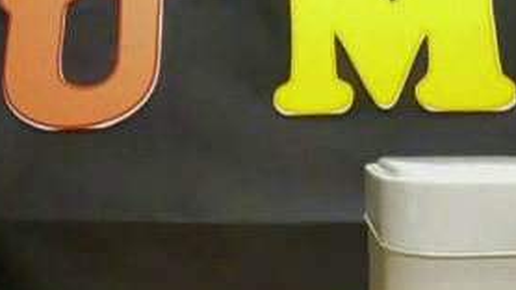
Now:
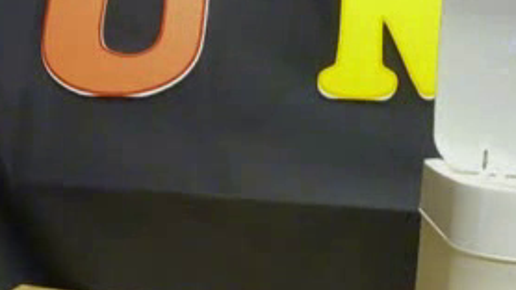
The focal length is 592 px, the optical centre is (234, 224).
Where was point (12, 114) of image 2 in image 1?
out of view
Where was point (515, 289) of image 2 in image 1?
[463, 285]
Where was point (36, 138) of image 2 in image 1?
[2, 175]
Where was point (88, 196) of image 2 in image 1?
[56, 228]
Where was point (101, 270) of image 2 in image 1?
out of view
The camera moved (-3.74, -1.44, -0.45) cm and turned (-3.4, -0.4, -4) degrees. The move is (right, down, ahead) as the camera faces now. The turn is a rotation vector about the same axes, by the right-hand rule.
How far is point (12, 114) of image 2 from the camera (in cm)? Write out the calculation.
Same point in image 1: out of view, so can't triangulate
Depth: about 80.0 cm
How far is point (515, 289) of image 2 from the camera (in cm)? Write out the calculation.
Same point in image 1: (463, 285)
Lens distortion: too large to triangulate
Depth: about 29.5 cm
